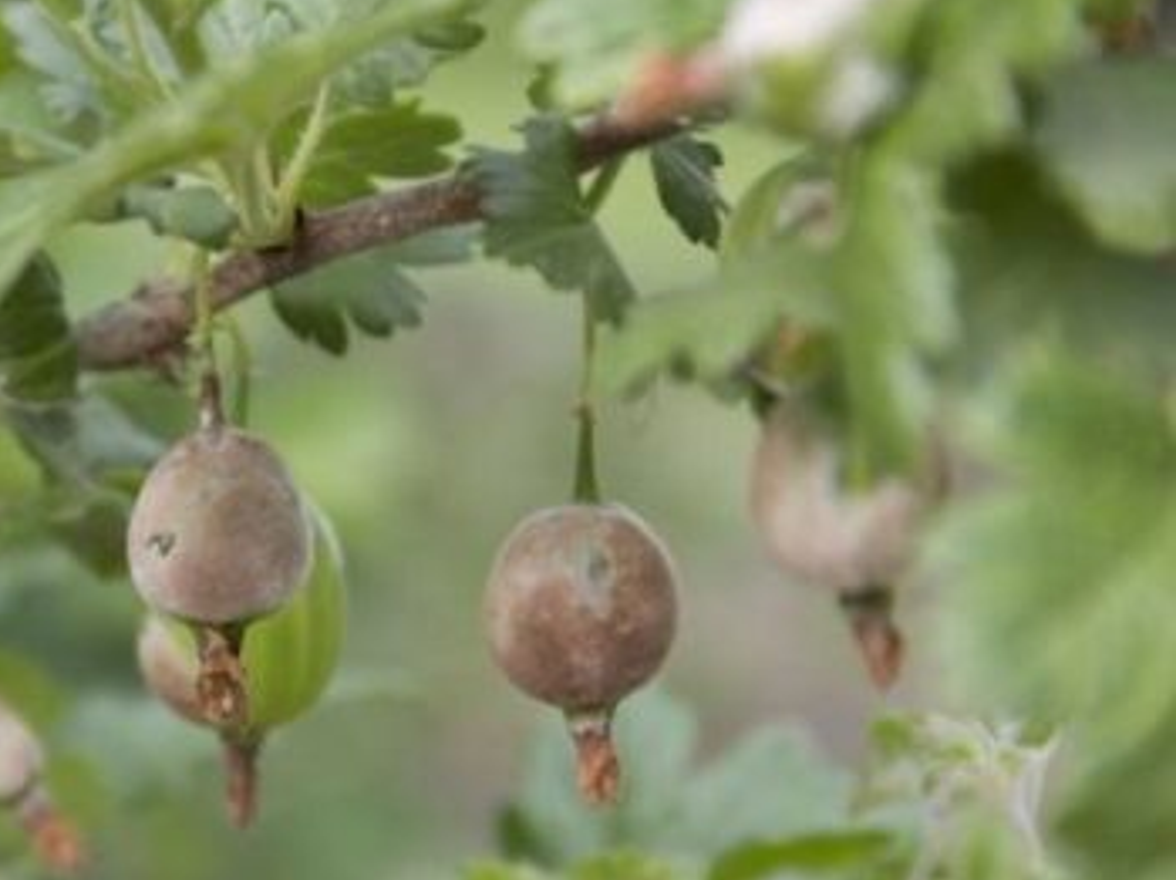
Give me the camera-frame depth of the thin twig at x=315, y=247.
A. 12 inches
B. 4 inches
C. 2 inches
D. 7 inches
A
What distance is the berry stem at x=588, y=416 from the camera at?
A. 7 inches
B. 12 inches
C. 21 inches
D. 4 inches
B
